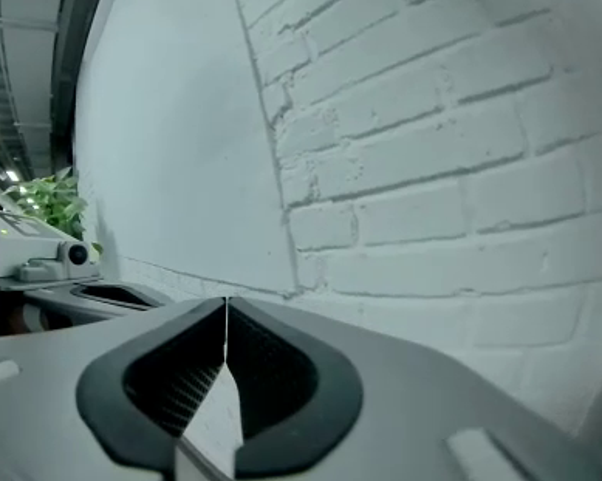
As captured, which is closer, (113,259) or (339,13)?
(339,13)

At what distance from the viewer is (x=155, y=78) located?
1.542 ft

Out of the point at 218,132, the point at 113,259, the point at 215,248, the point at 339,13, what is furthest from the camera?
the point at 113,259

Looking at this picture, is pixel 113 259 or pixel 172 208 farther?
pixel 113 259

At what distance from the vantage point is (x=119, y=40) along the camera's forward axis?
0.593m

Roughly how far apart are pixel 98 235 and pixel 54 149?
128.35 inches

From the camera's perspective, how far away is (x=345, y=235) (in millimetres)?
306

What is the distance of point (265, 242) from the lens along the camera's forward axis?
375 millimetres

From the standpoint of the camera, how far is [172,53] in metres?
0.405

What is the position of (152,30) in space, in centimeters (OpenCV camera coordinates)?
(-43.1, -65.2, 43.7)

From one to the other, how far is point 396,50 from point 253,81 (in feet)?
0.718

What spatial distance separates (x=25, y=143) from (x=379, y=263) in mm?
4736

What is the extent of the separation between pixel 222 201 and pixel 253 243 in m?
0.103

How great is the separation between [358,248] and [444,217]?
0.105 meters

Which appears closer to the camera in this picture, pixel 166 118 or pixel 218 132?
pixel 218 132

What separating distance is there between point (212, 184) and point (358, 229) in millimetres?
283

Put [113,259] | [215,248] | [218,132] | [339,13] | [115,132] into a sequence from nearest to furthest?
1. [339,13]
2. [218,132]
3. [215,248]
4. [115,132]
5. [113,259]

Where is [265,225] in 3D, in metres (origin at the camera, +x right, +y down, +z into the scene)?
(-0.055, -0.024, 0.367)

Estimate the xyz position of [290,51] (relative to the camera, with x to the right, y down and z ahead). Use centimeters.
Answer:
(-0.1, -26.4, 26.7)

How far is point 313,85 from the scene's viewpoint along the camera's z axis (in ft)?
0.881

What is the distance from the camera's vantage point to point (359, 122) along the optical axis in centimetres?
25.6

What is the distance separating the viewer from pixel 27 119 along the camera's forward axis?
1.422 m

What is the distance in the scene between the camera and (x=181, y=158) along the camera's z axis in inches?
18.11
